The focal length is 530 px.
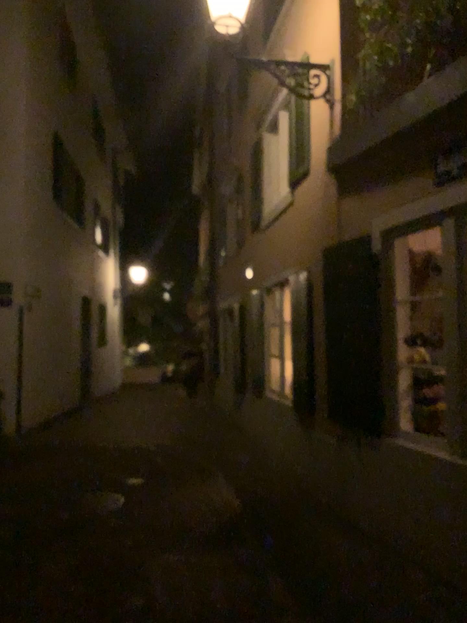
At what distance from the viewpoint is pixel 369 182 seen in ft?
13.4

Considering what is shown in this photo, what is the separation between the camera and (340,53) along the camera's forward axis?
15.0 feet

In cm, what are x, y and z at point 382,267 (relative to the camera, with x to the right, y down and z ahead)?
(112, -28, 396)

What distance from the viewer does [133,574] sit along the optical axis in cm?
357

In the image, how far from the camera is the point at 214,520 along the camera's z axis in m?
4.61

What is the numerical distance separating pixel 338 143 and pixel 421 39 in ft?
4.09

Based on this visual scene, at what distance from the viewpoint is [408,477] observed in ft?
11.7

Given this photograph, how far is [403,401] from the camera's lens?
393 cm

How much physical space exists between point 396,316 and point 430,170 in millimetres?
1096

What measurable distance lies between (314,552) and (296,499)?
1.14m

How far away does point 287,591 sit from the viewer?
3.29 metres

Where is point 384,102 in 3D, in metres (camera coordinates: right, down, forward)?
(1.09, -1.46, 3.81)

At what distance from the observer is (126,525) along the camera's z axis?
454cm

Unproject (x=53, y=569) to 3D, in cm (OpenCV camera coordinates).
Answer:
(-125, 184, 368)

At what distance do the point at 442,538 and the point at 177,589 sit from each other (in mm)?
1686

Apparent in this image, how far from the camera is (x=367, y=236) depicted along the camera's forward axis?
4.16 meters
